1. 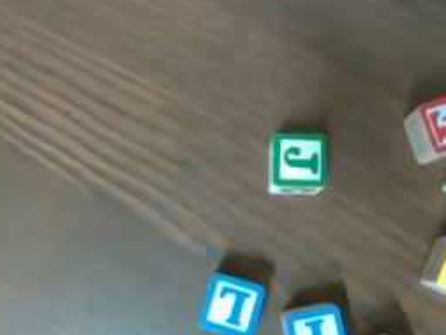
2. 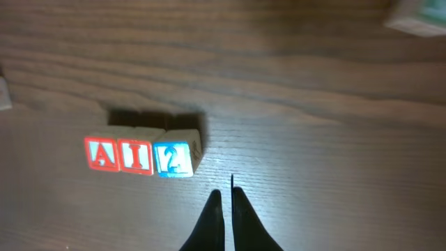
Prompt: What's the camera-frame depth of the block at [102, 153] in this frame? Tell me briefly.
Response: Close to 7.3 inches.

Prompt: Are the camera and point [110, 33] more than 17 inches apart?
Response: No

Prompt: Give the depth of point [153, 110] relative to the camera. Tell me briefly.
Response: 7.8 inches, roughly.

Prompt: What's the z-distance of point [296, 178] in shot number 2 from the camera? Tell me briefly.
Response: 7.6 inches, roughly.

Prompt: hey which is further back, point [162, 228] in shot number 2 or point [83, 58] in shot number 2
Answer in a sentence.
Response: That's point [162, 228] in shot number 2.

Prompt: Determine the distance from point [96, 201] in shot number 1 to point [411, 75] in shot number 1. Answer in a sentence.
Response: The distance is about 8.3 inches.

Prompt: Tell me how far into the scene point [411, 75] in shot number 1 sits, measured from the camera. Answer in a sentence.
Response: The camera is 14.3 inches from point [411, 75] in shot number 1.

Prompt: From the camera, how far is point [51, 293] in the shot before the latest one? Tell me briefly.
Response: Roughly 13.4 inches from the viewpoint.

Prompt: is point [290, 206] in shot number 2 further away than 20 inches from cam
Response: No

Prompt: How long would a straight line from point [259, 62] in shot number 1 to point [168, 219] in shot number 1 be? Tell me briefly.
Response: Best guess: 4.5 inches.

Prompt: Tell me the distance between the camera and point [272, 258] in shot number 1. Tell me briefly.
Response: 13.5 inches or so.

